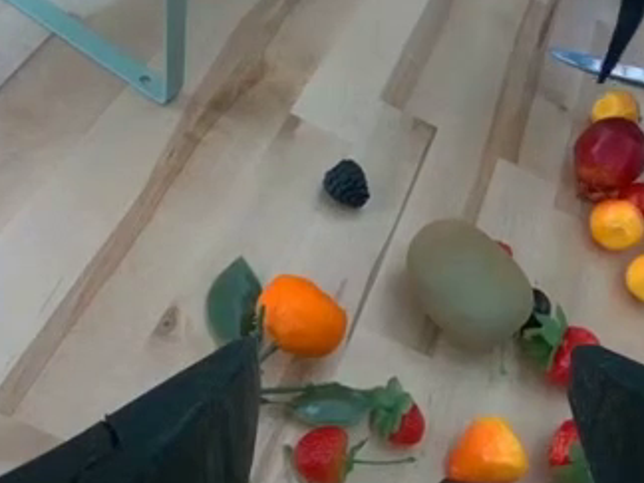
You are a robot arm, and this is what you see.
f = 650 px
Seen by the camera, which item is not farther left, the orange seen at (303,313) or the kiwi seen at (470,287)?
The kiwi
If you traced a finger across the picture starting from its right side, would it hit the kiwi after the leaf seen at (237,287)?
No
